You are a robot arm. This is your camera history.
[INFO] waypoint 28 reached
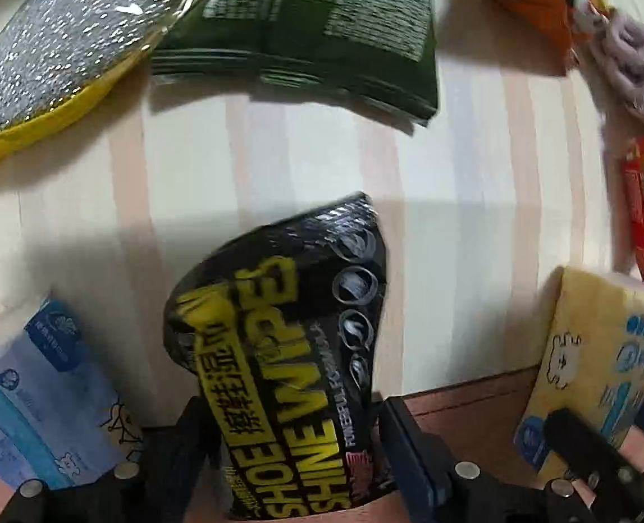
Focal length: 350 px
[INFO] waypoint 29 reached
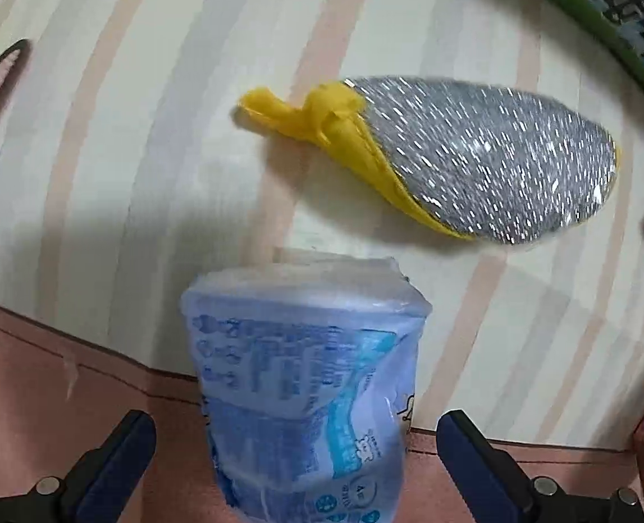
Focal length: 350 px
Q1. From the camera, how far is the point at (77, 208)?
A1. About 8.6 centimeters from the camera.

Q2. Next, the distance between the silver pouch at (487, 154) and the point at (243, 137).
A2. I get 7.3 centimeters.

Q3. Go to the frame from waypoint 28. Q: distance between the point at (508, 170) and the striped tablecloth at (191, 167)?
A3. 11.3 centimeters

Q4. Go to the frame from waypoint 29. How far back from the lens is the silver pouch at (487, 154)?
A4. 9.7 centimeters, roughly.

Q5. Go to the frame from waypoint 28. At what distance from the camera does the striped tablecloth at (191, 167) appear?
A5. The striped tablecloth at (191, 167) sits about 9.9 centimeters away.

